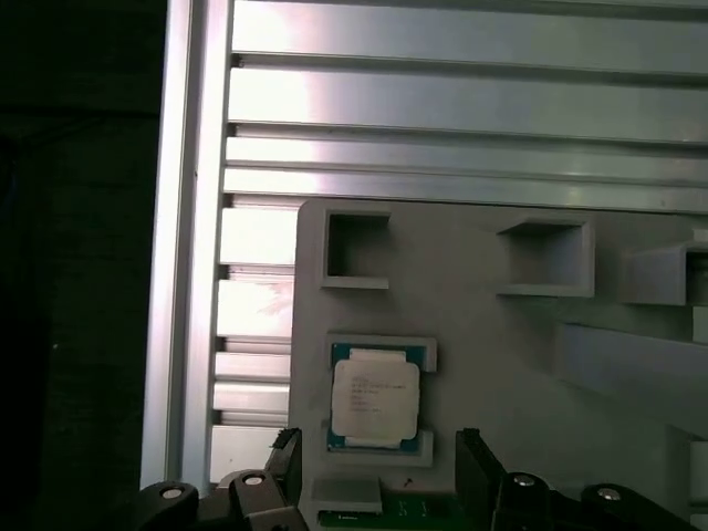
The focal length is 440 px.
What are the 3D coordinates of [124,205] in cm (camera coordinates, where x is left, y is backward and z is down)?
(56.3, -107.5, -16.4)

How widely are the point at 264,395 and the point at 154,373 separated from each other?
0.203 ft

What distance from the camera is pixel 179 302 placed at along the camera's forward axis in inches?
9.52

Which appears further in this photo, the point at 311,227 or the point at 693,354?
the point at 311,227

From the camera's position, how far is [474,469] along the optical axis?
0.395 feet

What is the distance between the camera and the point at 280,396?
0.785ft

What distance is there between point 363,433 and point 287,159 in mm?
152

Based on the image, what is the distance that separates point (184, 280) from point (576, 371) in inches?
8.32

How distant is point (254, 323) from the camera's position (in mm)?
242

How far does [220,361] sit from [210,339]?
13 millimetres

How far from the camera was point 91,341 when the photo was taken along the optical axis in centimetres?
106.9

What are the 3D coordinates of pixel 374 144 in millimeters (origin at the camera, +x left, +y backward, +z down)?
(-12, -246, -71)

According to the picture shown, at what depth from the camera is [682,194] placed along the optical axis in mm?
246

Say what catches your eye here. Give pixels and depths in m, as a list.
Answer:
- cpu [374, 396]: 0.218 m

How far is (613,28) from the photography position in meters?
0.248

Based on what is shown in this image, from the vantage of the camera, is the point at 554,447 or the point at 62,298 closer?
the point at 554,447

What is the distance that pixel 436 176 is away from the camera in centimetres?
24.5

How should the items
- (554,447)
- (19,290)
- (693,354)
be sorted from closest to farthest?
1. (693,354)
2. (554,447)
3. (19,290)
